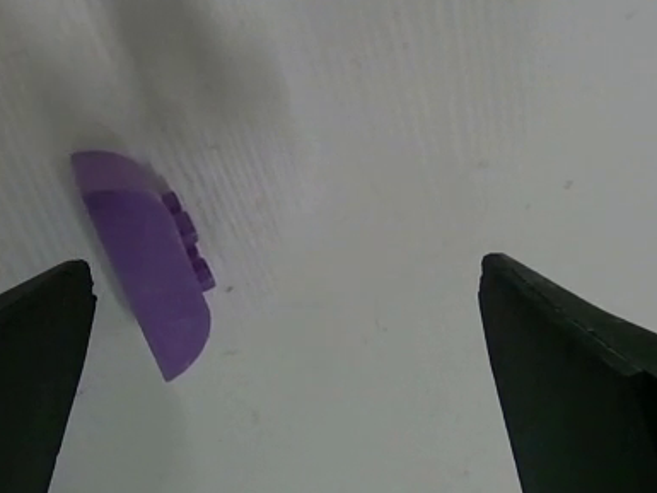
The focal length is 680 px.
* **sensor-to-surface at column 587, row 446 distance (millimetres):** 97
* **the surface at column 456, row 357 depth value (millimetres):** 291
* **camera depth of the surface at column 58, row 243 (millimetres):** 198
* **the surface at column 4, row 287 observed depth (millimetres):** 197
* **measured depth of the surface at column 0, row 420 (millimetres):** 107
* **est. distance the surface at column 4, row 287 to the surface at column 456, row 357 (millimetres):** 179
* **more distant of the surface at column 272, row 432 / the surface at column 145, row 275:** surface at column 272, row 432
